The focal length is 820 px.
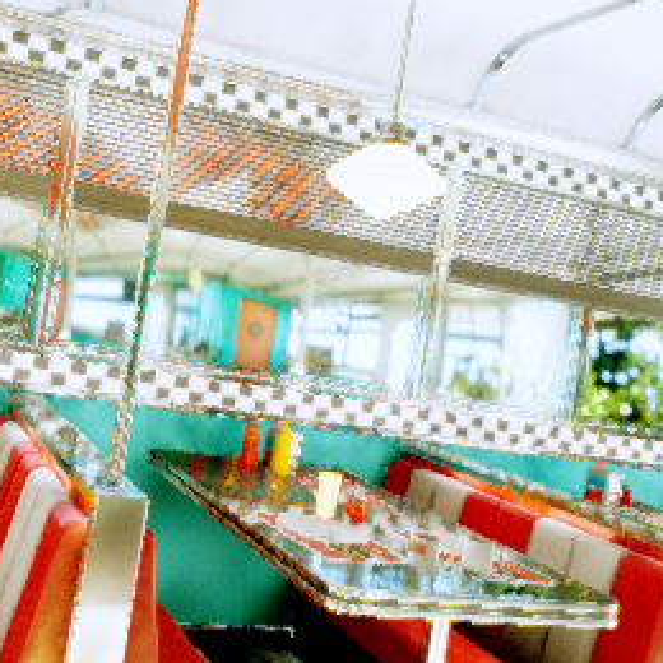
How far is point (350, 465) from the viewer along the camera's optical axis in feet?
14.0

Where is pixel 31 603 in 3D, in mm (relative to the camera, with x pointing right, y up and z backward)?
(-763, -689, -2000)

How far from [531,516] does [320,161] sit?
1851mm

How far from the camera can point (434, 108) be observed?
4212mm

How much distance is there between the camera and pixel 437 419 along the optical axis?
4.50 meters

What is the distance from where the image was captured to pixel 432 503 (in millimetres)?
4023

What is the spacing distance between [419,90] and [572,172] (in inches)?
43.2

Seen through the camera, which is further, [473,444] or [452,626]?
[473,444]

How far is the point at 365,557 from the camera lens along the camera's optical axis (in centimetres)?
265

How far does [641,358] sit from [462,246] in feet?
4.46

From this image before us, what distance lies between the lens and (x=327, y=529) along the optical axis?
113 inches

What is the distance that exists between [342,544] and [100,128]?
2.03 meters

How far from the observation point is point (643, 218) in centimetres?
505

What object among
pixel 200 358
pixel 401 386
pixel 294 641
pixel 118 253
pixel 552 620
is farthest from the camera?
pixel 401 386

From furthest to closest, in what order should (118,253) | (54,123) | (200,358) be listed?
(200,358) → (118,253) → (54,123)

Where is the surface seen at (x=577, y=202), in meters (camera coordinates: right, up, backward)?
(1.27, 0.72, -4.83)

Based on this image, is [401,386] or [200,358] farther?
[401,386]

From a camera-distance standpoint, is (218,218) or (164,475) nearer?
(164,475)

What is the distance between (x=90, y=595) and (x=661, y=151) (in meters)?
4.14

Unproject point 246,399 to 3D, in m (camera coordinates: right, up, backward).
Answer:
(-0.44, -0.32, -3.96)

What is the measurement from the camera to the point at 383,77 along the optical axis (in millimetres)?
4083

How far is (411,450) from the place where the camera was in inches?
170

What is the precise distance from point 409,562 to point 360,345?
1791 millimetres
